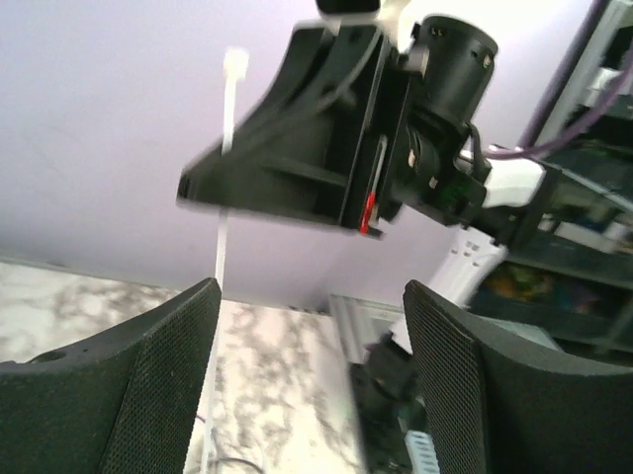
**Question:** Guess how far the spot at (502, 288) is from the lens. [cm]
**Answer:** Depth: 236.5 cm.

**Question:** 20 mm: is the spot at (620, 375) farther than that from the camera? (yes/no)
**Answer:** yes

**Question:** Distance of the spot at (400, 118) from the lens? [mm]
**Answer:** Depth: 201 mm.

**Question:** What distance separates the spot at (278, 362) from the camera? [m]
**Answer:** I'd say 0.659 m.

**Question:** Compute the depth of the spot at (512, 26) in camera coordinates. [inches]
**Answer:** Roughly 25.8 in.

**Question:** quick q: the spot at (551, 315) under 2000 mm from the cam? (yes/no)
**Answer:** no

